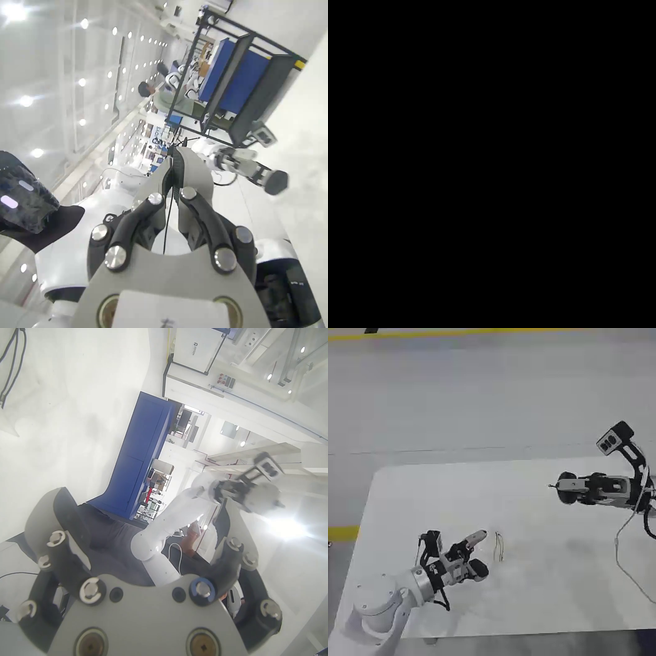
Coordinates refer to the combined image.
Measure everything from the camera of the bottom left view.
The distance between the lens and pixel x=166, y=370 is 14 feet.
The depth at pixel x=186, y=417 is 22 feet.
Measured in 3D, the distance from pixel x=205, y=331 to pixel x=186, y=417 is 12 feet.
The direct distance between pixel x=47, y=359 and pixel x=204, y=432 works out to 25 feet.
